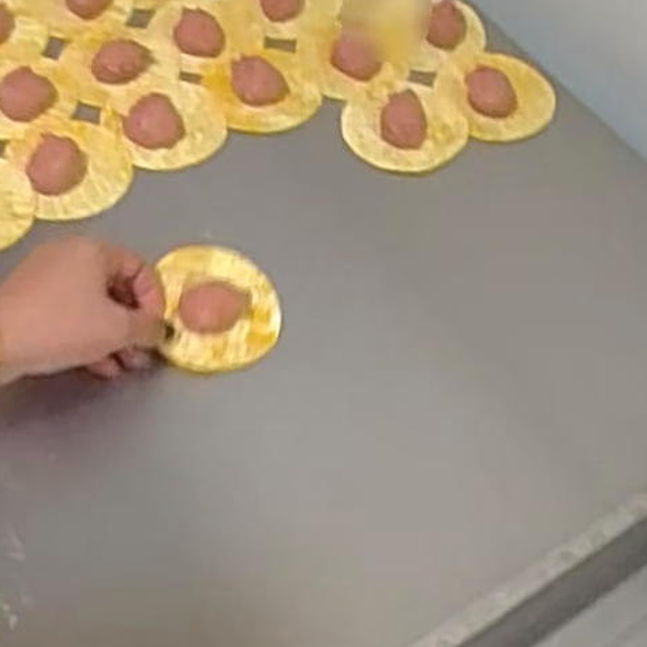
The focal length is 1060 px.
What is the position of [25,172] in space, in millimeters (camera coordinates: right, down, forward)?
(-189, -95, 668)

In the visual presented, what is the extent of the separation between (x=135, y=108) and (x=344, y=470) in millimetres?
277

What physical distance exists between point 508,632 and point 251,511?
0.850 ft

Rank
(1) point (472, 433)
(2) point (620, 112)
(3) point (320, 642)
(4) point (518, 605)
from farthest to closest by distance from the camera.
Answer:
(2) point (620, 112) → (3) point (320, 642) → (1) point (472, 433) → (4) point (518, 605)

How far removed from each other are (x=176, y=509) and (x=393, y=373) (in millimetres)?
186

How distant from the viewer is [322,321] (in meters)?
0.67

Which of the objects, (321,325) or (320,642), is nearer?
(321,325)

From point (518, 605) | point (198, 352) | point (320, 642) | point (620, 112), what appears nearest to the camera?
point (518, 605)

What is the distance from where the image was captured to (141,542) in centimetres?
73.5

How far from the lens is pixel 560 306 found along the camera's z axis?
2.198ft

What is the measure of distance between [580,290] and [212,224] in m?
0.24

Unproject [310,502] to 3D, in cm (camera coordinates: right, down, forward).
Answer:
(-0.9, 11.9, 70.5)

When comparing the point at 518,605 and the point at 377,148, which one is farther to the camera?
the point at 377,148

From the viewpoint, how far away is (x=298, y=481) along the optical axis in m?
0.70

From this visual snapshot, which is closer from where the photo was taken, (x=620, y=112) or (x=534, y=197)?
(x=534, y=197)

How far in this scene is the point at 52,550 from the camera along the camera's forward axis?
738 millimetres

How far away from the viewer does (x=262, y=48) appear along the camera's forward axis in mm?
750

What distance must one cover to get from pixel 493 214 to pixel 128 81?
0.26 m

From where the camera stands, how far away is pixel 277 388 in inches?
26.41

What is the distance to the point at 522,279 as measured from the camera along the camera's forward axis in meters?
0.68

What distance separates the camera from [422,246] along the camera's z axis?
2.252 feet

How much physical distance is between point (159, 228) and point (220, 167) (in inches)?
2.40

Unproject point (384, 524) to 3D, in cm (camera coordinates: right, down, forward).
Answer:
(4.0, 13.2, 69.7)
